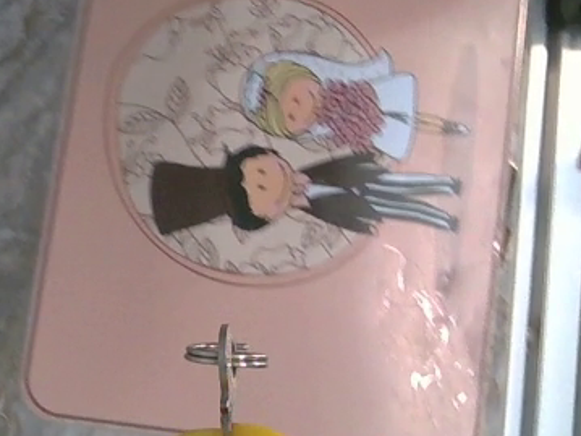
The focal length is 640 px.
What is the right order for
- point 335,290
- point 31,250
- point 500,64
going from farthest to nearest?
point 31,250 → point 500,64 → point 335,290

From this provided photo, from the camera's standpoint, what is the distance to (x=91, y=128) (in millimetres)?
236

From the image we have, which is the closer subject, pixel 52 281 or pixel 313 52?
pixel 52 281

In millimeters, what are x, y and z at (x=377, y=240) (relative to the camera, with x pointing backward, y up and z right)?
(-254, -9, 33)

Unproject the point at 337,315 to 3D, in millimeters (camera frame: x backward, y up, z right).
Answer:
(-248, -37, 17)

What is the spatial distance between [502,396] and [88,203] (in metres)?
0.242

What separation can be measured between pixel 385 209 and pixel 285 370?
0.074 meters

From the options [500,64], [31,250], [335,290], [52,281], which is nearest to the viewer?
[52,281]

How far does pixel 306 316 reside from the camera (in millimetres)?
245

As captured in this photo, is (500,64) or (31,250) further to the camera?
(31,250)

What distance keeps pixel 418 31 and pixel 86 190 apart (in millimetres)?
147

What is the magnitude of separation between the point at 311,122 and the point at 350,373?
0.098 m

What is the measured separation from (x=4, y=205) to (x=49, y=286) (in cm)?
10.1

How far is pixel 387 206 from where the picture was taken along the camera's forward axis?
25.6 centimetres

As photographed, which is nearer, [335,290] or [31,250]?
[335,290]

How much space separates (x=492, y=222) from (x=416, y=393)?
0.074 m

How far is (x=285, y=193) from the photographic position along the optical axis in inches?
9.77

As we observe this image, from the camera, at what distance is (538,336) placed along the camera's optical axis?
14.03 inches

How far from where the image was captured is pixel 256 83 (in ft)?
0.819

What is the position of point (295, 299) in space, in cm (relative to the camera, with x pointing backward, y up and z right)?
(-24.5, -3.1, 0.1)

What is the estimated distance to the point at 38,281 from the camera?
0.228 m

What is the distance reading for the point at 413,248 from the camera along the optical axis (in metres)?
0.256

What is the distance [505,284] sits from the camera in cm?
35.5
